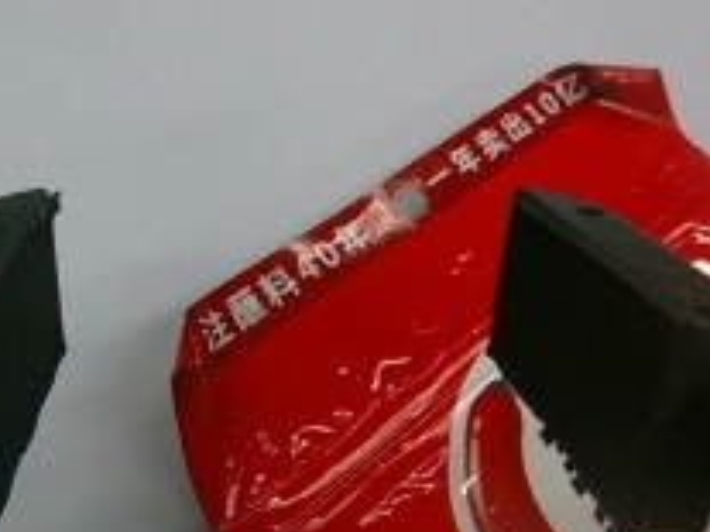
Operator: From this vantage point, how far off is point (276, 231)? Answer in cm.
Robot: 17.6 centimetres
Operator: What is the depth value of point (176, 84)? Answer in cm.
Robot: 19.7 centimetres
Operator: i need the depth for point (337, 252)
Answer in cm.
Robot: 15.9 centimetres
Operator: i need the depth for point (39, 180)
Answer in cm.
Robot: 17.1 centimetres
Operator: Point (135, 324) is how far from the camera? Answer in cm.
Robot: 15.6 centimetres
